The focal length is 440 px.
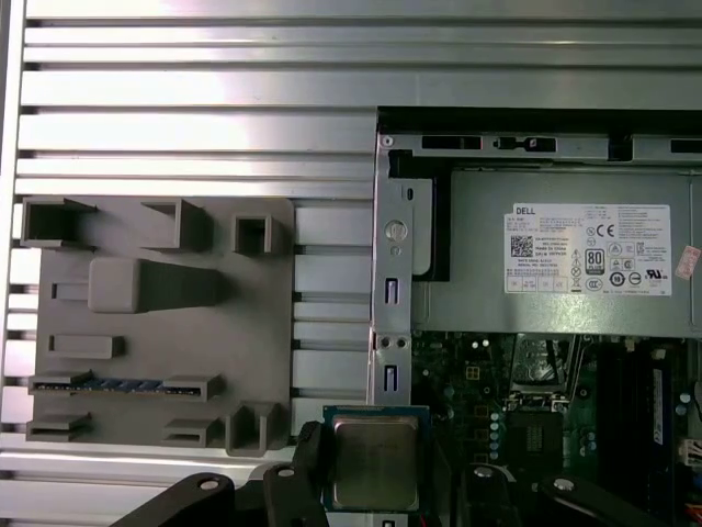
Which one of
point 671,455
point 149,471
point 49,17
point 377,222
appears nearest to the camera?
point 377,222

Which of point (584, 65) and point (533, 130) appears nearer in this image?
point (533, 130)

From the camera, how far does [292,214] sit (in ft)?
1.20

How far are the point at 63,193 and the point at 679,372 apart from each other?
532 millimetres

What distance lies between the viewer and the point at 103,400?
361 millimetres

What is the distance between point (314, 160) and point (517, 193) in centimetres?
20.7

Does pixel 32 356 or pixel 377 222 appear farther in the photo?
pixel 32 356

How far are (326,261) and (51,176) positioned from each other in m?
0.26

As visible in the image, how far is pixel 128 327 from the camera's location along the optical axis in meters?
0.36

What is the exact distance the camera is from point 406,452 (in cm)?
14.7

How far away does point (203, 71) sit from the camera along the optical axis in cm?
37.8

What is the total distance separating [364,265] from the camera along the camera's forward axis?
364 millimetres

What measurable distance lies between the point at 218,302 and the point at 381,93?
224mm

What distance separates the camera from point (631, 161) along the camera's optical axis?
195 millimetres

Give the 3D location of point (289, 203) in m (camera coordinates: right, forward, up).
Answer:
(-0.052, 0.365, 0.055)

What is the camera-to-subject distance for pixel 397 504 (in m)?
0.15

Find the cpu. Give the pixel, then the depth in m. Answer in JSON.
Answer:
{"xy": [373, 457], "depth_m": 0.147}

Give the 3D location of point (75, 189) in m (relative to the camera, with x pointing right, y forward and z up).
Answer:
(-0.244, 0.379, 0.070)
